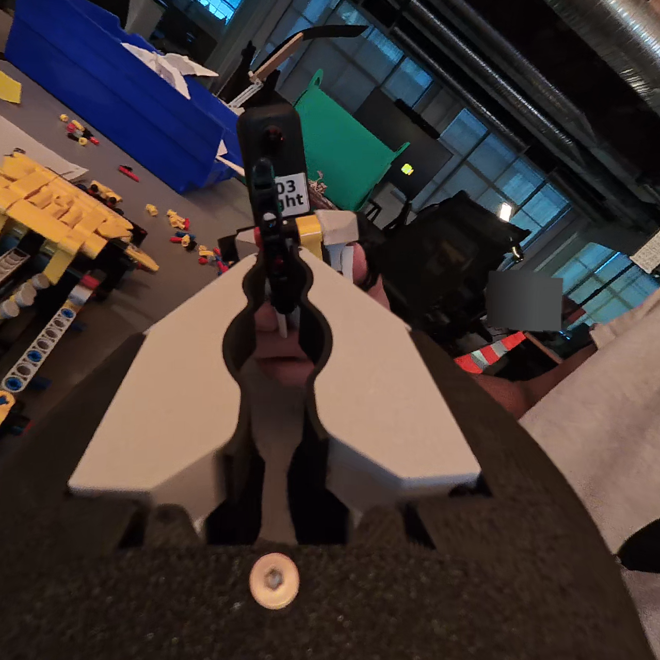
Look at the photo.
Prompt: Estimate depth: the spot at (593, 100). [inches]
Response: 190.2 inches

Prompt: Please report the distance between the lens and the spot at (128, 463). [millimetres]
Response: 66 millimetres

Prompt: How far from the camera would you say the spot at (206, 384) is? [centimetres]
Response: 8.1 centimetres

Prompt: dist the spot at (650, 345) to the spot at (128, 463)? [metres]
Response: 0.372 metres

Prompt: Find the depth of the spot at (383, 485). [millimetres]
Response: 69 millimetres

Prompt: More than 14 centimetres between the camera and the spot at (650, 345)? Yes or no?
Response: Yes

